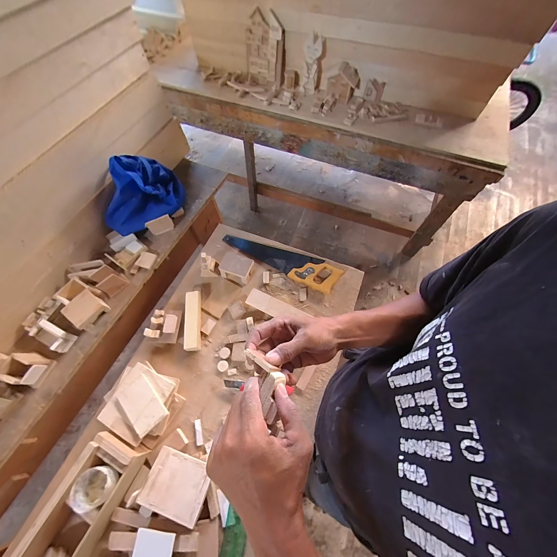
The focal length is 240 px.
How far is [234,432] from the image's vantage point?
235mm

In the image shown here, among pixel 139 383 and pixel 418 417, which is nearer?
pixel 418 417

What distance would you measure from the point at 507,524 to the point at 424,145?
1.259 m

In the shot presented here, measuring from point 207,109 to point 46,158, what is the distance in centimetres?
90.0

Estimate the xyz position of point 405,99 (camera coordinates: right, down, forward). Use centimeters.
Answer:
(60.0, -84.5, 112.3)

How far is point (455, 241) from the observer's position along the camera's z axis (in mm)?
1680

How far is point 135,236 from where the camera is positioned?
78.1 cm

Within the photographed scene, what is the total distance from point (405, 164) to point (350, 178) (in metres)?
0.911

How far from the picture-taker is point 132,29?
651mm

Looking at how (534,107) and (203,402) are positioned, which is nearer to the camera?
(203,402)

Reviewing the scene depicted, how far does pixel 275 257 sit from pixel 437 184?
3.132 feet

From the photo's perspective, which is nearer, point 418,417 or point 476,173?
point 418,417

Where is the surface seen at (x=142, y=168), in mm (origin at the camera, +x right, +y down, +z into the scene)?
(-408, -330, 714)

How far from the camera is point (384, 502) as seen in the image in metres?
0.246

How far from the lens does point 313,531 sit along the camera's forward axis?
102.8 centimetres

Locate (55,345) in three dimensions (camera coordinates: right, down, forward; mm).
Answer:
(-582, 174, 620)

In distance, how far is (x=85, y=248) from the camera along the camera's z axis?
2.365ft

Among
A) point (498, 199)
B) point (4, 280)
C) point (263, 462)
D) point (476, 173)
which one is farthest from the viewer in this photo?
point (498, 199)

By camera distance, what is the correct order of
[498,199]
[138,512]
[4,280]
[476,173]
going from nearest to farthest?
[138,512] → [4,280] → [476,173] → [498,199]

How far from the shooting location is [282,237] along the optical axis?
1.744 meters

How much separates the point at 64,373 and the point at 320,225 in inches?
61.54

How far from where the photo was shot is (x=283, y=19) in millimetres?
1019

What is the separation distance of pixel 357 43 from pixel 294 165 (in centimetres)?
106.8
